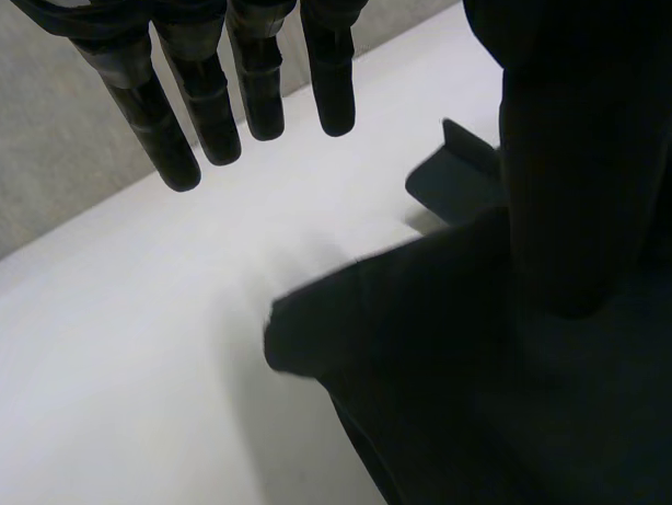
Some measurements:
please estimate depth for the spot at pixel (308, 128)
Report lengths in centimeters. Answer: I'd say 57.0cm.
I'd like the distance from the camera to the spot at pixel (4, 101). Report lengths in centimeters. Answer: Roughly 53.7cm.
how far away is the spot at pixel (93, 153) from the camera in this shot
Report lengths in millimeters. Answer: It's roughly 598mm from the lens.
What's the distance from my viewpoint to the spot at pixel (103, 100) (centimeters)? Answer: The camera is 57.8cm from the spot at pixel (103, 100).
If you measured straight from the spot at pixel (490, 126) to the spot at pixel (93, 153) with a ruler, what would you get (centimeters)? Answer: My estimate is 52.3cm.
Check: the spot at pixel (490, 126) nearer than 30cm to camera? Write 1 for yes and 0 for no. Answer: 0
